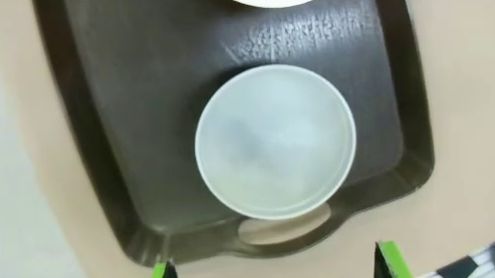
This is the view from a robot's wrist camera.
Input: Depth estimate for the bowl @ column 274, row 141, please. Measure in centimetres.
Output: The bowl @ column 274, row 141 sits about 28.4 centimetres away.
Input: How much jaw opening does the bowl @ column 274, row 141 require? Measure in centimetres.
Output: Looks like 11.3 centimetres.
